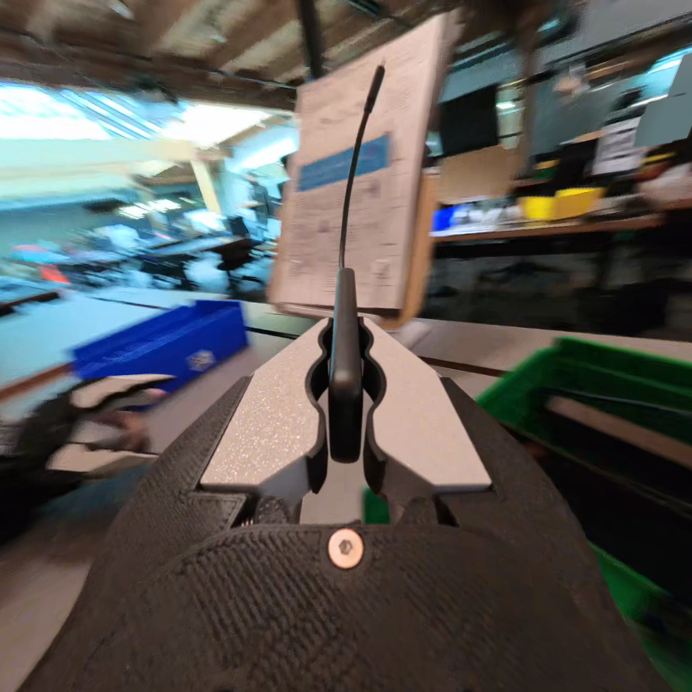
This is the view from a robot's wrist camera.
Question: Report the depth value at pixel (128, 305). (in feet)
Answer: Roughly 4.0 feet

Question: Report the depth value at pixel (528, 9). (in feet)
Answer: Roughly 13.9 feet

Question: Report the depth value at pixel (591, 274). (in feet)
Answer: Roughly 8.3 feet

